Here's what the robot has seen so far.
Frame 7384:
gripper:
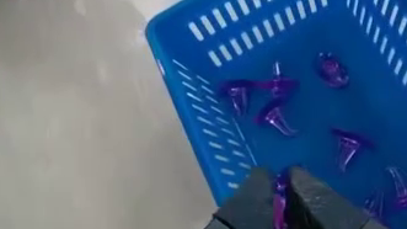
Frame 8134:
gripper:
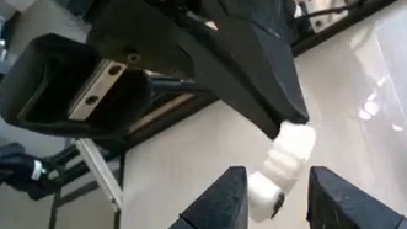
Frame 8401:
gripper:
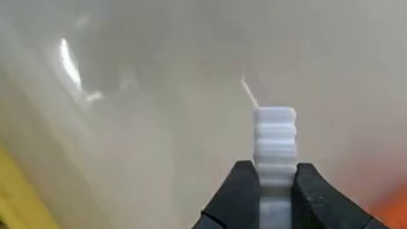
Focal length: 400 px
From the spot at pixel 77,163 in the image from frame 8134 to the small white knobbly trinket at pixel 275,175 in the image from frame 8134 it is 767 millimeters.
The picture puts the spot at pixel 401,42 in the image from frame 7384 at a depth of 181 millimeters.
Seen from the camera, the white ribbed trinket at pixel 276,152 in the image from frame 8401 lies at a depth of 112 millimeters.
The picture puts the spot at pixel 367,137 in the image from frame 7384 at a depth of 200 millimeters.
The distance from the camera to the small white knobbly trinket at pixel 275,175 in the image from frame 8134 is 111 millimeters.
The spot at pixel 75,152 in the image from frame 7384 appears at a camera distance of 267 millimeters.
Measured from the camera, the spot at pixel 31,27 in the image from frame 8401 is 223 millimeters away.
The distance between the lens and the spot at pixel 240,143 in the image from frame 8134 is 556 millimeters.
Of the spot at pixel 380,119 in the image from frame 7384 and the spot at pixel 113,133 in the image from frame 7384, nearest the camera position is the spot at pixel 380,119 in the image from frame 7384.
